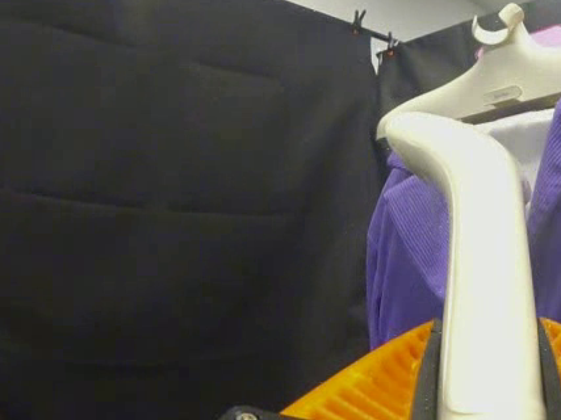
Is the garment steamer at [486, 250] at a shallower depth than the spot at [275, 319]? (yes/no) yes
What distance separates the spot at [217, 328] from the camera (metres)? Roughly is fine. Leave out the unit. 0.94
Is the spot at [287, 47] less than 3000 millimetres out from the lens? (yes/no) yes
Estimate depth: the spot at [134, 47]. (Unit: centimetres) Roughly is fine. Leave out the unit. 92
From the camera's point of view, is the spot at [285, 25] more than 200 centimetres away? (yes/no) no
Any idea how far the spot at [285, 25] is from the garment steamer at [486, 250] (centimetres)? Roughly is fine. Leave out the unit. 122
